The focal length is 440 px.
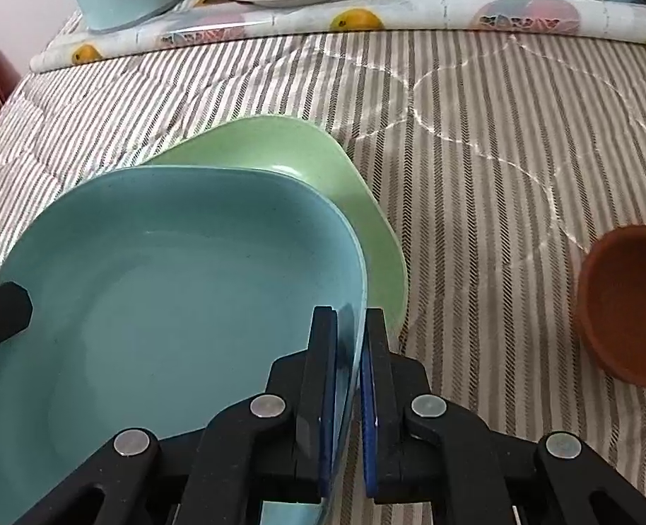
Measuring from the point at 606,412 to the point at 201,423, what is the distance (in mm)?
163

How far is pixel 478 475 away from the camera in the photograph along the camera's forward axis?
6.0 centimetres

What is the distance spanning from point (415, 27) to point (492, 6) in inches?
2.29

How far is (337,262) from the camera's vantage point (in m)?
0.137

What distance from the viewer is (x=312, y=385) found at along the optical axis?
0.088 metres

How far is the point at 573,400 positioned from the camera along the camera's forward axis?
0.158 m

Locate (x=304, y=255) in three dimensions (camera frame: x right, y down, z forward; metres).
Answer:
(-0.006, -0.002, 0.147)

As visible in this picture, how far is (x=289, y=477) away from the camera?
69 millimetres

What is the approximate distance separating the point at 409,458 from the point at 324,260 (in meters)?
0.080

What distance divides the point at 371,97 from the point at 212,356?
18.4cm

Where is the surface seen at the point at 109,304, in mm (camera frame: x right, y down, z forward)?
(-84, 18, 157)

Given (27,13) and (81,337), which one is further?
(27,13)

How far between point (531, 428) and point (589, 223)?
0.107 meters

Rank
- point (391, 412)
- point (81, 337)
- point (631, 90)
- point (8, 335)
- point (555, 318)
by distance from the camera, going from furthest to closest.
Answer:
point (631, 90), point (555, 318), point (81, 337), point (8, 335), point (391, 412)

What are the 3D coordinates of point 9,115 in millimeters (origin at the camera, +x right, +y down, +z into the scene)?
(-313, -132, 330)

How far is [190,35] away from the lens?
298 mm

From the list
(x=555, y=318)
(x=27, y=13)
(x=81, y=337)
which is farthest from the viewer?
(x=27, y=13)

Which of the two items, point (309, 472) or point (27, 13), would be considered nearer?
point (309, 472)

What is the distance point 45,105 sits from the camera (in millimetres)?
321

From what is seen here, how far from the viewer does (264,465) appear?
0.232 ft

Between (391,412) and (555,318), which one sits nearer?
(391,412)

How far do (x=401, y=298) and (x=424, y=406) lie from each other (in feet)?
0.299

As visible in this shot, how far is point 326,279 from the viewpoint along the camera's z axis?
0.142m
